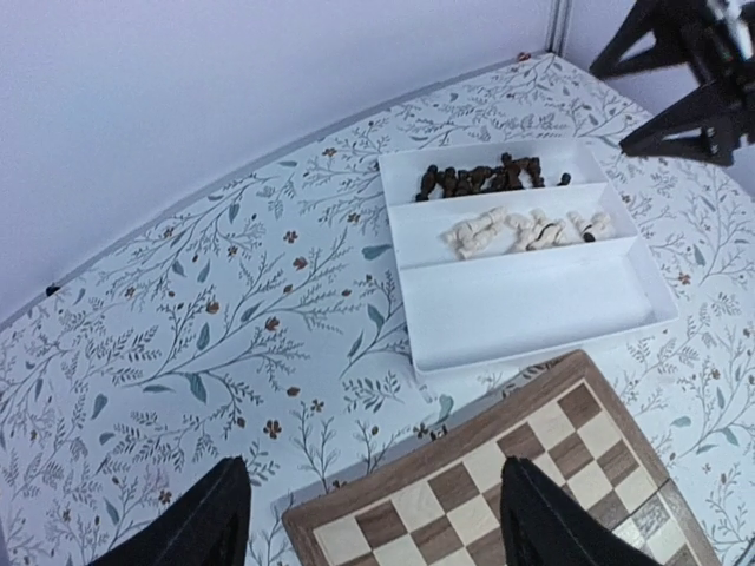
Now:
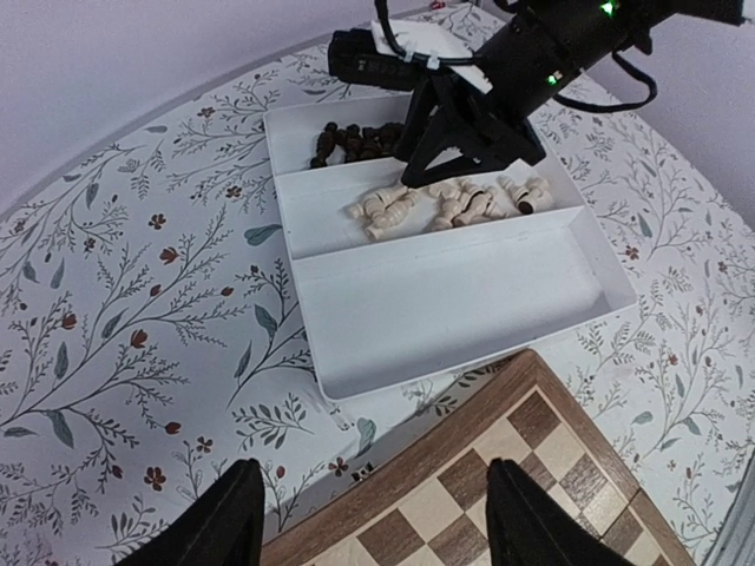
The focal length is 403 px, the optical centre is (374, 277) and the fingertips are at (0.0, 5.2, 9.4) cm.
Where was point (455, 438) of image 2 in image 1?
[514, 412]
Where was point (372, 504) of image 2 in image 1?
[442, 456]
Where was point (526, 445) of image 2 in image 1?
[571, 425]
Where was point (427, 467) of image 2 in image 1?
[489, 432]
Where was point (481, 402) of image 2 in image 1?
[537, 387]
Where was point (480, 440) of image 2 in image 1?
[533, 416]
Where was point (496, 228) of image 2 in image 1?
[562, 253]
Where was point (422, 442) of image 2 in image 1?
[487, 413]
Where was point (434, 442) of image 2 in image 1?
[496, 414]
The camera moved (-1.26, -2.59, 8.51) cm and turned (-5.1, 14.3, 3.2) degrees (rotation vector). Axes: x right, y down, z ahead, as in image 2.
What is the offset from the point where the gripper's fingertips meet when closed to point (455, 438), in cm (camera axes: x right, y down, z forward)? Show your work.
Same point in image 1: (514, 412)
Lens distortion: large, but it mostly cancels out here
Without the rotation = (514, 412) rotated by (5.1, -14.3, -3.2) degrees = (412, 362)
Disparity in y = 362 - 438 = -76 px
Pixels from centre = 362 - 277 = 85 px
Depth = (focal length * move down - pixels from centre * move ahead) / disparity = (403 * (-2.59) - 85 * 8.51) / (-76) = (-1043.77 - 723.35) / (-76) = -1767.12 / (-76) = 23.3 cm
Right of the camera: about 5.1 cm
Down from the camera: about 9.9 cm
From the fingertips = (right, down, depth) - fingertips = (5.1, 9.9, 23.3) - (0.0, 5.2, 9.4) = (5.1, 4.7, 13.9) cm
Would closing now pinch that exact spot? no
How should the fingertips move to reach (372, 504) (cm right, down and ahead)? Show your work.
Same point in image 1: (442, 456)
Lens distortion: too large to triangulate
Depth by eye: about 21.5 cm
Right of the camera: about -0.1 cm
Down from the camera: about 13.5 cm
From the fingertips = (right, down, depth) - fingertips = (-0.1, 13.5, 21.5) - (0.0, 5.2, 9.4) = (-0.1, 8.3, 12.1) cm
Would closing now pinch that exact spot? no
